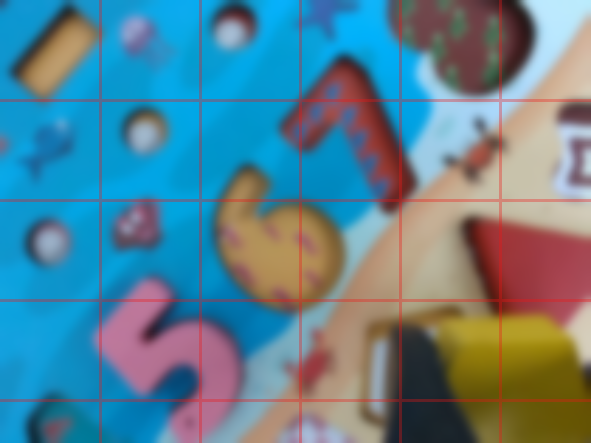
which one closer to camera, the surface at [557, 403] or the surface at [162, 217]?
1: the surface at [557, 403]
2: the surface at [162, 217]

1: the surface at [557, 403]

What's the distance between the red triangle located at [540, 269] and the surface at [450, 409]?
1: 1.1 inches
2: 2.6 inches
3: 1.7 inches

2: 2.6 inches

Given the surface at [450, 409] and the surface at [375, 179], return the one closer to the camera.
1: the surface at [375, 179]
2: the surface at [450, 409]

2: the surface at [450, 409]

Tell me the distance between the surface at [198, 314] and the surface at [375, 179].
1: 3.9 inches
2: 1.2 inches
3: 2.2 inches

3: 2.2 inches

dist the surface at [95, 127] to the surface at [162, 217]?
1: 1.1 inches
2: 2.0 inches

1: 1.1 inches

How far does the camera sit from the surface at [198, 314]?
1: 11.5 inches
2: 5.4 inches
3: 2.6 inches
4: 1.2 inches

2: 5.4 inches

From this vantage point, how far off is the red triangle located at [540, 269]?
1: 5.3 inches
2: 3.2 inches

1: 5.3 inches

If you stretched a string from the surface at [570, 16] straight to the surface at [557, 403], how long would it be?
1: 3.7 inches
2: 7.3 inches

1: 3.7 inches

